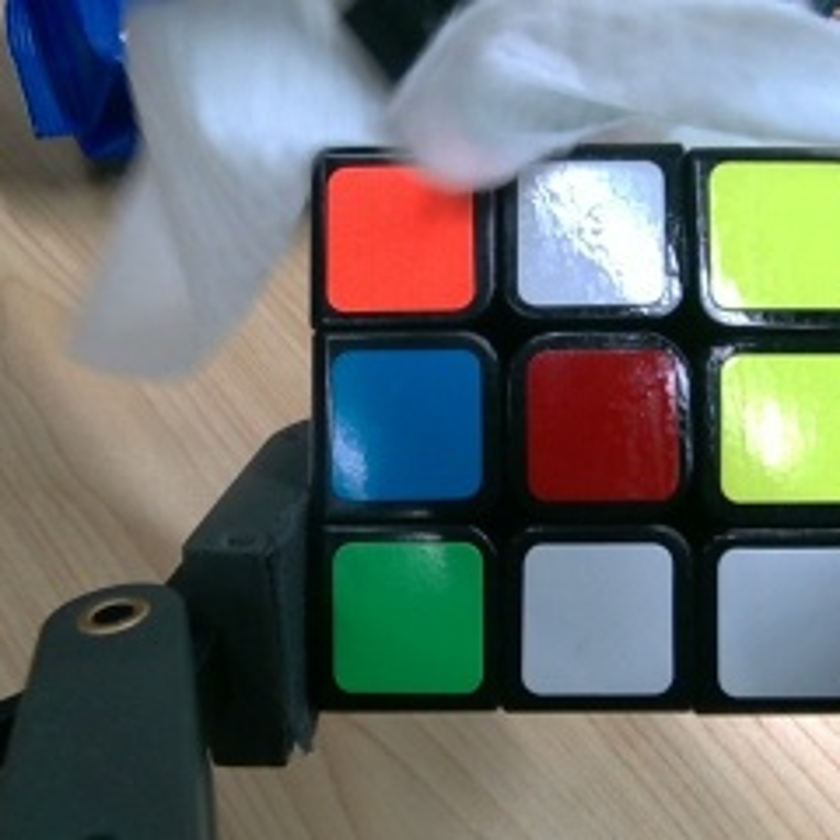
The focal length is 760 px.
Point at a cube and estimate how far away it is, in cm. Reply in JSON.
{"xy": [593, 428], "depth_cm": 7.8}
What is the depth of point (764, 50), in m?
0.082
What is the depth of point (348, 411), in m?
0.078
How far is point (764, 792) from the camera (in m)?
0.166
